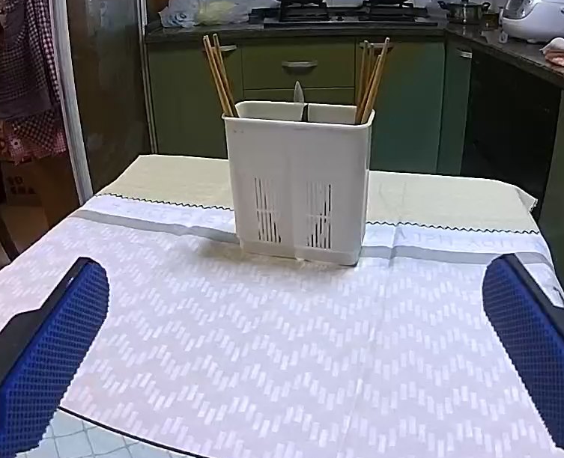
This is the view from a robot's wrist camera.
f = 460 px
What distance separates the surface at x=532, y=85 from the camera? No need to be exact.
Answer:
1.13m
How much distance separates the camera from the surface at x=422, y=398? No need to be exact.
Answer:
0.33m
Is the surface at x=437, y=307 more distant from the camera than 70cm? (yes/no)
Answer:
No
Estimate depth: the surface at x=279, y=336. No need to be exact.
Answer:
0.40m
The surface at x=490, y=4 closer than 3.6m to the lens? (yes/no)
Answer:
Yes
